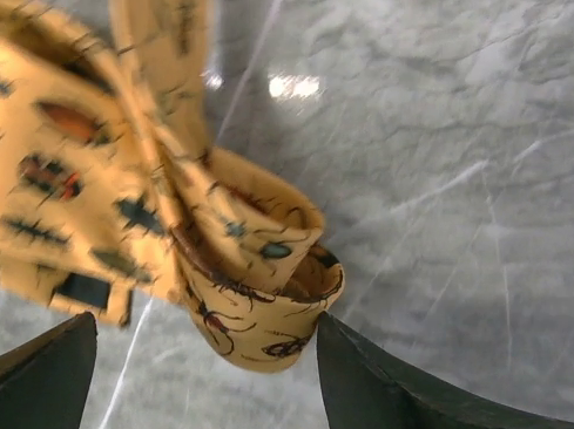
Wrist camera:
the marble ahead of fingertips along the gripper's pointing direction: 51 mm.
approach-axis distance from fingertips to the long mustard-gold fabric necktie: 52 mm.
the long mustard-gold fabric necktie sideways correction: Left by 47 mm.
the marble left/right of gripper: Right.
